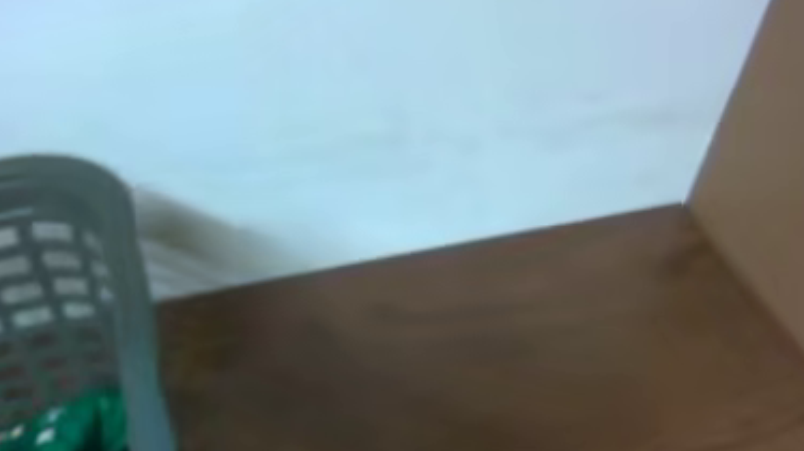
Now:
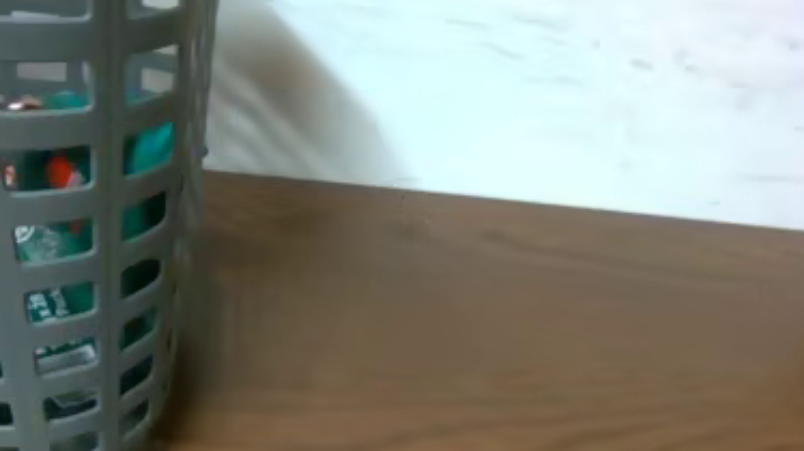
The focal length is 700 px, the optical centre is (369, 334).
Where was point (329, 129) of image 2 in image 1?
[227, 253]
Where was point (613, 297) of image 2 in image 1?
[480, 359]
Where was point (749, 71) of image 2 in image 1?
[562, 123]
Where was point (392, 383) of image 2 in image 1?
out of view
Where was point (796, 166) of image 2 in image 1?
[618, 171]
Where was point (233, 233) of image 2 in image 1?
[181, 382]
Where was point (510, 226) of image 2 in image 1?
[394, 294]
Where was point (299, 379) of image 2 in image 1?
out of view
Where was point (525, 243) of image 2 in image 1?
[408, 313]
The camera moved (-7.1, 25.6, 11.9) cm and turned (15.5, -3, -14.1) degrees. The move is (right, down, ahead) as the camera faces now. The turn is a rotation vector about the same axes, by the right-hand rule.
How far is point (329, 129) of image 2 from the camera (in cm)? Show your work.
Same point in image 1: (227, 253)
Lens distortion: small
With the camera's turn undone = (227, 253) rotated by (-15.5, 3, 14.1) degrees = (265, 414)
Disparity in y = 414 - 129 = 285 px
Pixels from centre = 414 - 334 = 80 px
Depth = (focal length * move down - pixels from centre * move ahead) / disparity = (700 * 25.6 - 80 * 11.9) / 285 = (17920 - 952) / 285 = 16968 / 285 = 59.5 cm
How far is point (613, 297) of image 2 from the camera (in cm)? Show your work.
Same point in image 1: (480, 359)
Lens distortion: small
With the camera's turn undone = (480, 359) rotated by (-15.5, 3, 14.1) degrees = (490, 588)
Disparity in y = 588 - 297 = 291 px
Pixels from centre = 588 - 334 = 254 px
Depth = (focal length * move down - pixels from centre * move ahead) / disparity = (700 * 25.6 - 254 * 11.9) / 291 = (17920 - 3022.6) / 291 = 14897.4 / 291 = 51.2 cm
